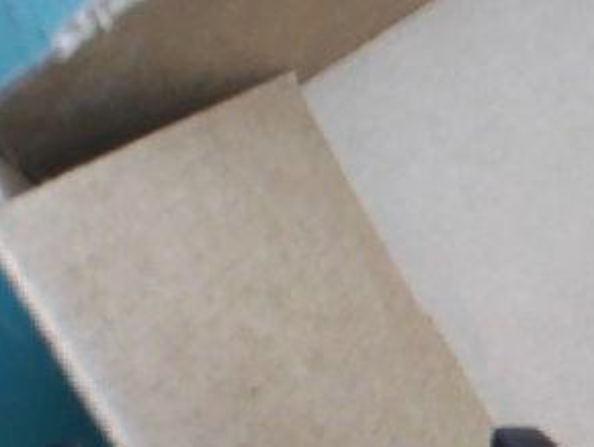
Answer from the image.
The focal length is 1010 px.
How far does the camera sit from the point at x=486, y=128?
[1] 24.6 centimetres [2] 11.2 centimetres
1

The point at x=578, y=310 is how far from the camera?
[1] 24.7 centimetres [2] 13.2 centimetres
1

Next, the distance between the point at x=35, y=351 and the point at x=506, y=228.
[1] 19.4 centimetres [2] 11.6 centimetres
2

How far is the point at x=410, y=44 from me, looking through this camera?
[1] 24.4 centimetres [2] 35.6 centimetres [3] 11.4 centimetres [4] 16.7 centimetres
1

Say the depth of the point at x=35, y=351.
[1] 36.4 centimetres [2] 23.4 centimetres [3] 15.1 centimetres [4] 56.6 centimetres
2

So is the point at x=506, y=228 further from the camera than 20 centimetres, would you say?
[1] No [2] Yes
2

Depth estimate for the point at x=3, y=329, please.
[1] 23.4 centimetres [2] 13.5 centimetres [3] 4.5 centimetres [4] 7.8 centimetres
1

